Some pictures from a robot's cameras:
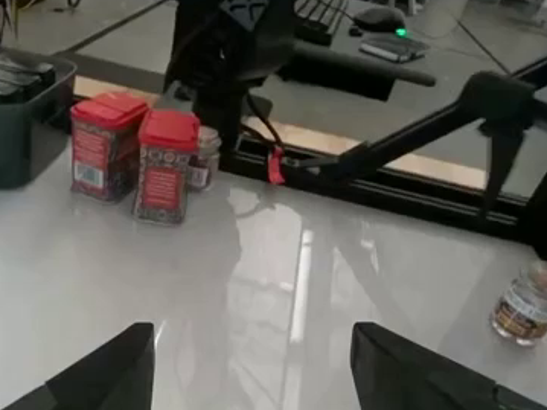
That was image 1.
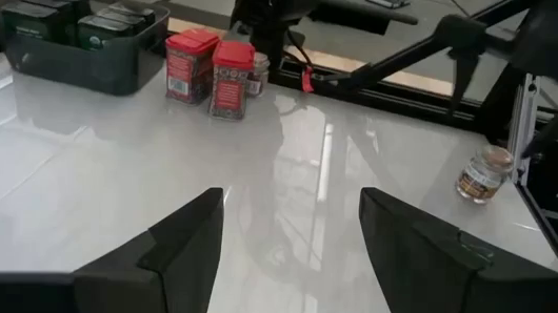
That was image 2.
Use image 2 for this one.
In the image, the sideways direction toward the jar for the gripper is right.
